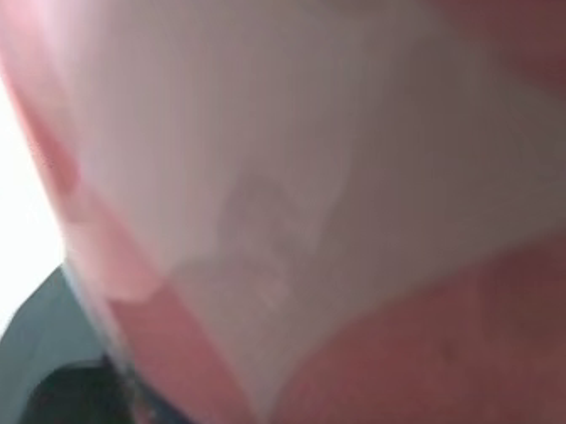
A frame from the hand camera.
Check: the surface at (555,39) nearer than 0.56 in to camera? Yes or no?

no

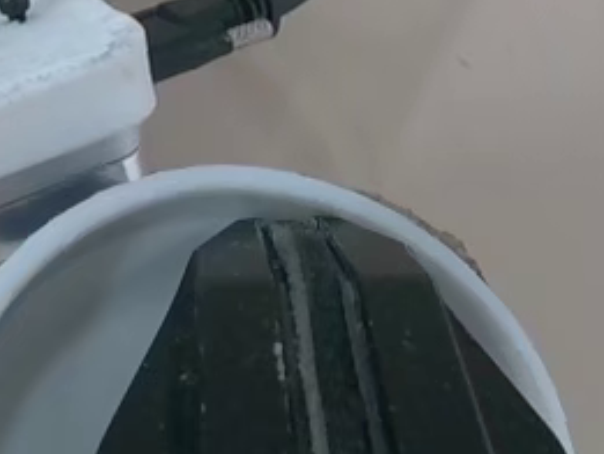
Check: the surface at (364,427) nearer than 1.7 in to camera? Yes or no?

no

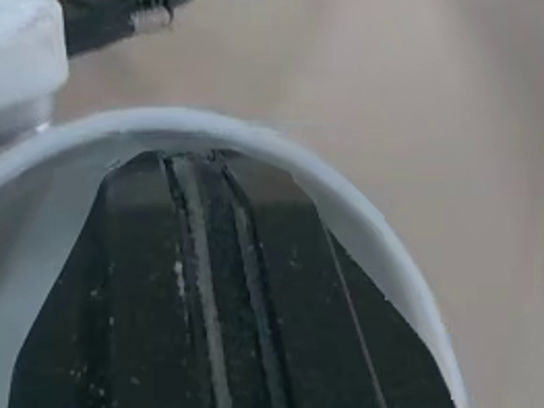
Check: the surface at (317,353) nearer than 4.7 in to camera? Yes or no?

yes

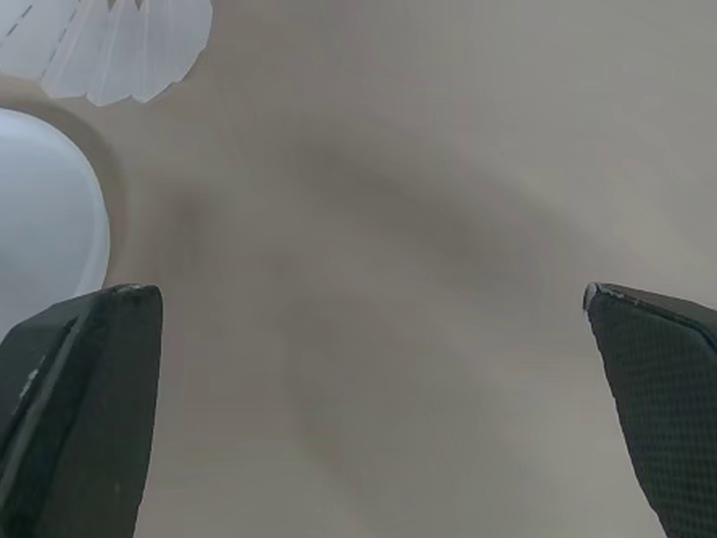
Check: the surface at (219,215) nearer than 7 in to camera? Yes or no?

yes

